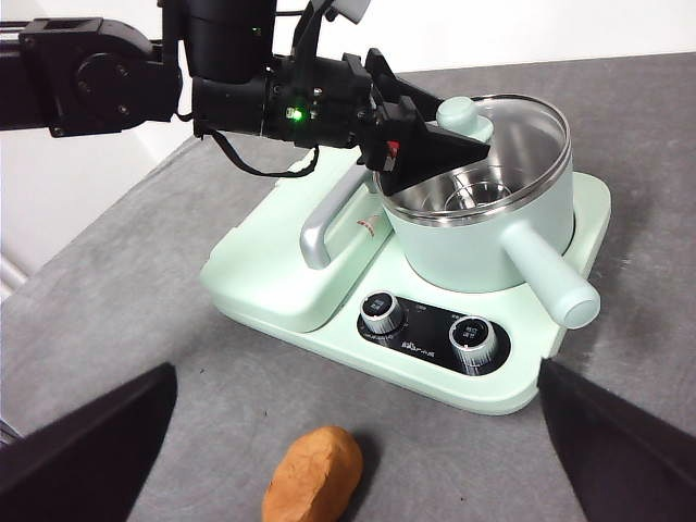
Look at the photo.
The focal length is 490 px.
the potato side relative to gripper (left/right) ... left
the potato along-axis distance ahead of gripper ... 17.6 centimetres
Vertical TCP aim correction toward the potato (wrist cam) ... down
